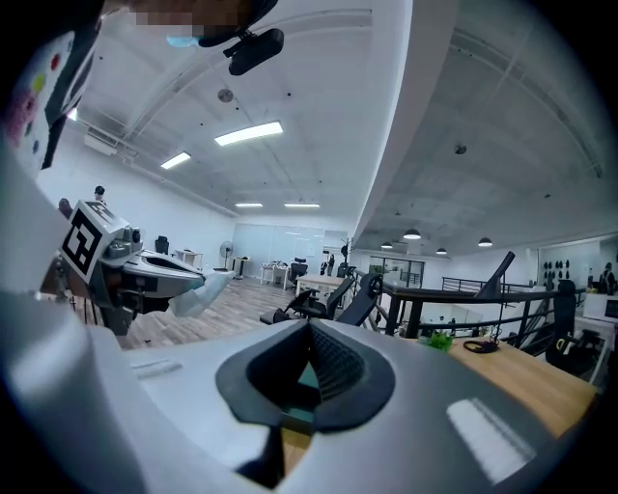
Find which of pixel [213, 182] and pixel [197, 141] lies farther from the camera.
pixel [213, 182]
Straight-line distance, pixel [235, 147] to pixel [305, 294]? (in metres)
4.03 m
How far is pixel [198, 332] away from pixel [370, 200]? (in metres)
3.14 m
